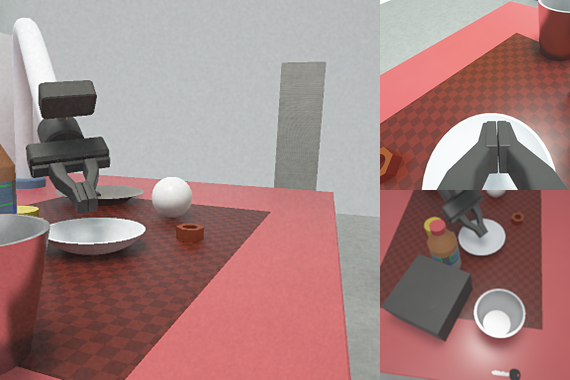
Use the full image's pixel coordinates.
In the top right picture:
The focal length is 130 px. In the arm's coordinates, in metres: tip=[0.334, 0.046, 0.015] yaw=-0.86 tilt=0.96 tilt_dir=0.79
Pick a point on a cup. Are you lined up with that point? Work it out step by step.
Cup: pixel (567, 26)
Going straight down, the gripper lands at: (501, 149)
Error right in the image ≈ 0.097 m
Error up in the image ≈ 0.131 m
Image right, in the arm's axes = (cos(yaw), sin(yaw)) = (cos(-0.86), sin(-0.86)) = (0.652, -0.758)
Image up, in the arm's axes = (-sin(yaw), cos(yaw)) = (0.758, 0.652)
Move = error right * image right + error up * image up = 0.097 * (0.652, -0.758) + 0.131 * (0.758, 0.652) = (0.163, 0.012) m
New position = tip + move = (0.334, 0.046) + (0.163, 0.012) = (0.497, 0.058) m
Distance to move = sqrt(0.163^2 + 0.012^2) = 0.163 m
Lined up (within 0.02 m)? 0.163 >= 0.02, so no
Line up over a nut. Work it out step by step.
Nut: pixel (387, 168)
Going straight down, the gripper lands at: (501, 149)
Error right in the image ≈ -0.122 m
Error up in the image ≈ -0.016 m
Image right, in the arm's axes = (cos(yaw), sin(yaw)) = (cos(-0.86), sin(-0.86)) = (0.652, -0.758)
Image up, in the arm's axes = (-sin(yaw), cos(yaw)) = (0.758, 0.652)
Move = error right * image right + error up * image up = -0.122 * (0.652, -0.758) + (-0.016) * (0.758, 0.652) = (-0.092, 0.082) m
New position = tip + move = (0.334, 0.046) + (-0.092, 0.082) = (0.242, 0.128) m
Distance to move = sqrt((-0.092)^2 + 0.082^2) = 0.123 m
Lined up already (within 0.02 m)? 0.123 >= 0.02, so no
